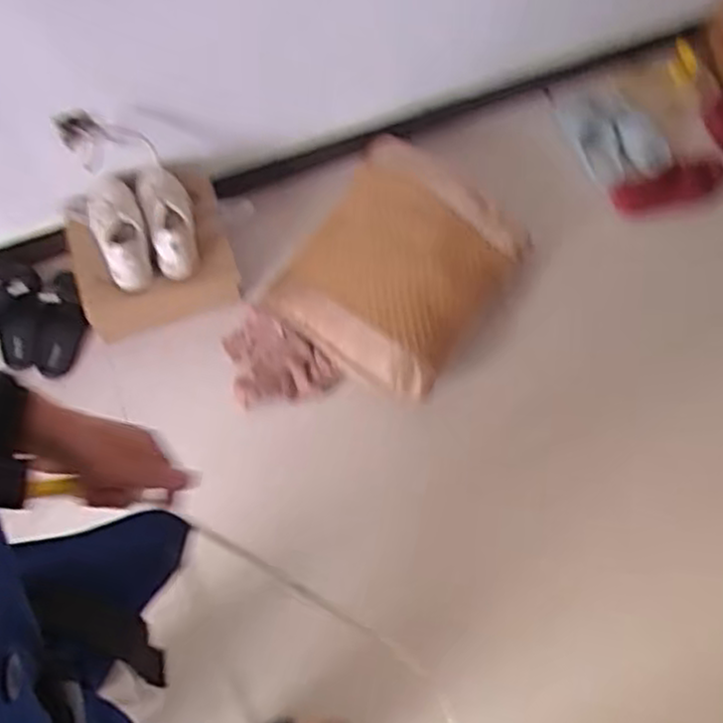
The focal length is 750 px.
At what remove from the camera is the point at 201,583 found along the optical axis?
1400mm

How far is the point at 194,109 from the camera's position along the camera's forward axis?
1549mm

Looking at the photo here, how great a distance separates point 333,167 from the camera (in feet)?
5.87

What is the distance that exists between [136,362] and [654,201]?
1.31 metres

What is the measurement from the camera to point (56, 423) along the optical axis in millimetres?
580

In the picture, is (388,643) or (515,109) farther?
(515,109)

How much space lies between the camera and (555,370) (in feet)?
4.86

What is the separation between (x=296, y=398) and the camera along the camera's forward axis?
1.61 metres

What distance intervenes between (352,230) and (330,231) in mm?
50

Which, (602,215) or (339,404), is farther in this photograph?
(602,215)

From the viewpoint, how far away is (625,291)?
187.1 centimetres

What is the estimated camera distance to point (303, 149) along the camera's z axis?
1803 millimetres

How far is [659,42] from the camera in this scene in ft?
6.78

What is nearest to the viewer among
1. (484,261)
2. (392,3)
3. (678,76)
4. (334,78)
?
(392,3)

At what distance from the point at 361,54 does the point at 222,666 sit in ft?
3.82

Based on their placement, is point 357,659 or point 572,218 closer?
point 357,659

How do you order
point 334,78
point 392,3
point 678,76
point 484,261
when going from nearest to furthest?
point 392,3, point 334,78, point 484,261, point 678,76

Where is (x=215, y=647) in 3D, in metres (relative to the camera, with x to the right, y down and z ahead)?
(-0.264, 0.514, 1.354)

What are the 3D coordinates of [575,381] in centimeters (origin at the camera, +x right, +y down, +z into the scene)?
(41.8, 4.0, 147.0)

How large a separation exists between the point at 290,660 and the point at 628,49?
1.81 meters

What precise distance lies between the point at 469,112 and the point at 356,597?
1346 mm

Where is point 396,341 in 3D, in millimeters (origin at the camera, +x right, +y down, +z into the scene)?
(73, -42, 1555)

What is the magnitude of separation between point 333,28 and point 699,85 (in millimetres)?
1093
